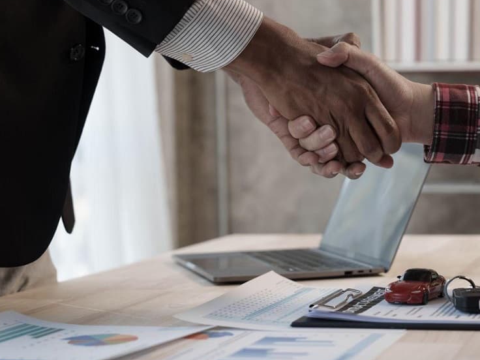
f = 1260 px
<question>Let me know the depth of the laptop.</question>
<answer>1.52 m</answer>
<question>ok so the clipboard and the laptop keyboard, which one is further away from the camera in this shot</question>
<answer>The laptop keyboard</answer>
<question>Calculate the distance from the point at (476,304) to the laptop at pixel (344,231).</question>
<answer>0.45 m</answer>
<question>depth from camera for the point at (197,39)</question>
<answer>1.27 m</answer>
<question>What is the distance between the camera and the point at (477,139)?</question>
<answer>1.35 m</answer>
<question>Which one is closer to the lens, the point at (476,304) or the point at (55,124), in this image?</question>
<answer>The point at (476,304)</answer>
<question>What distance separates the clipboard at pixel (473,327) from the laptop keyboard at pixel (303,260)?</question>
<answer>0.43 m</answer>
